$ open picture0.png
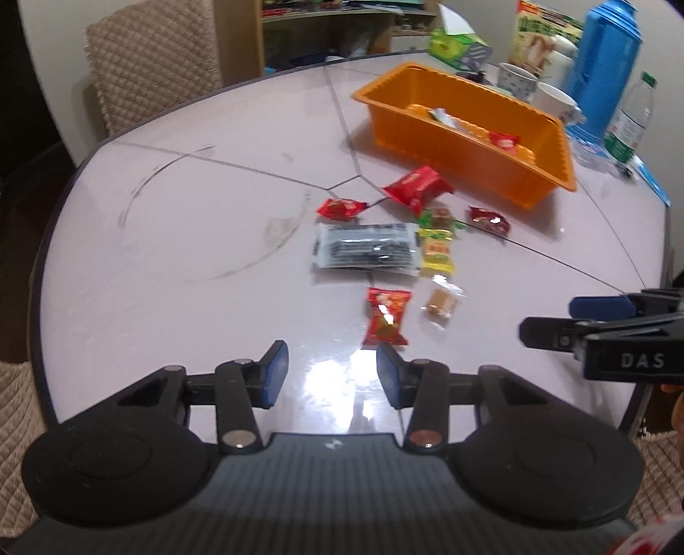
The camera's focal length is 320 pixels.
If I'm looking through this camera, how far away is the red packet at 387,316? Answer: 22.3 centimeters
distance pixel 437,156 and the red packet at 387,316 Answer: 22.7 centimeters
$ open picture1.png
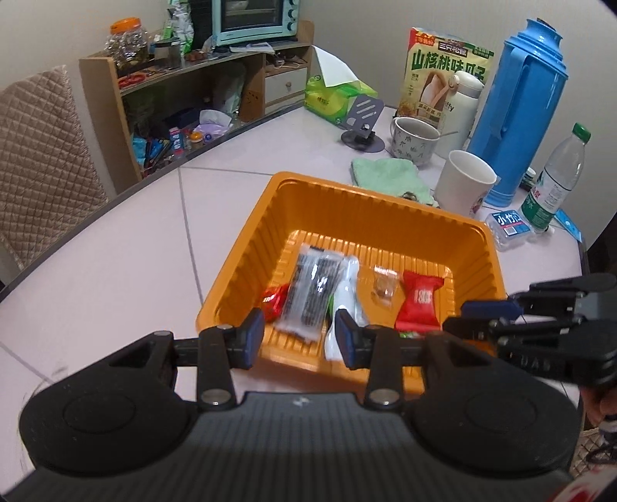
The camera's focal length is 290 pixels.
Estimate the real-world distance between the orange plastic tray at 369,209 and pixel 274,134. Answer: 29.7 centimeters
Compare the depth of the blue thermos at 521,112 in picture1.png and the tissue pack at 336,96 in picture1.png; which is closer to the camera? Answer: the blue thermos
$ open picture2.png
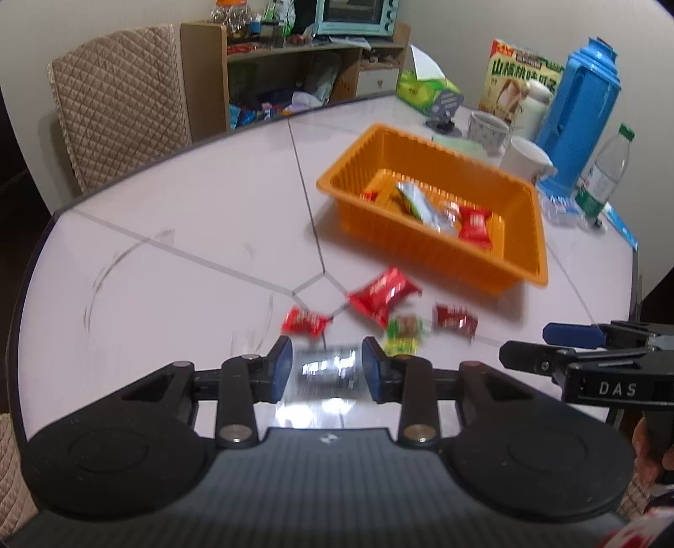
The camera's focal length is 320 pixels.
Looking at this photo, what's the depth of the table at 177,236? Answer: 35.3 centimeters
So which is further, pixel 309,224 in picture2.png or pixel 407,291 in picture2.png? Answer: pixel 309,224 in picture2.png
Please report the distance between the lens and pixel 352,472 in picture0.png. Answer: 5.1 centimeters
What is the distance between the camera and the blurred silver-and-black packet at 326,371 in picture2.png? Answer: 24.5 centimeters
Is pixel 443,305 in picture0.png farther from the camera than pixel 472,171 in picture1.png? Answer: nope
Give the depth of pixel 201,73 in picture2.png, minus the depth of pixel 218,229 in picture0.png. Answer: 60.0 centimeters
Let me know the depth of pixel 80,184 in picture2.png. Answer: 78.3 centimeters
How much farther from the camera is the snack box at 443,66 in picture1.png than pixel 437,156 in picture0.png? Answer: 11.2 centimeters
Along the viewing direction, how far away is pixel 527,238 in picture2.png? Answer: 34.5 centimeters
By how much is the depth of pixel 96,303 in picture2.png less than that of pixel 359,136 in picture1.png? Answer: 25.7 centimeters
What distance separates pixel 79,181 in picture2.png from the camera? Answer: 77.7 centimeters
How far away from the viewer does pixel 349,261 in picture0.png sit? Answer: 25.2 centimeters
